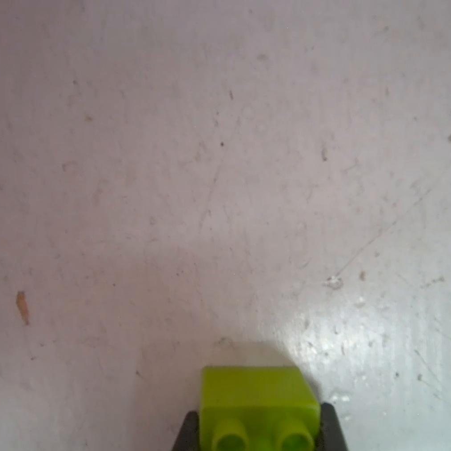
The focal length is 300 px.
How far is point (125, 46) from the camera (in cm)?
8.0
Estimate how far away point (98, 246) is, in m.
0.088
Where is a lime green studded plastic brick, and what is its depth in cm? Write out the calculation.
Pixel: (261, 412)
Edge pixels: (200, 446), (313, 446)
Apparent size = 313 - 200 = 113 px
Actual size ~ 2.8 cm
Distance = focal length * actual size / apparent size = 300 * 2.8 / 113 = 7.4 cm
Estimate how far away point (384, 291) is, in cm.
9.2
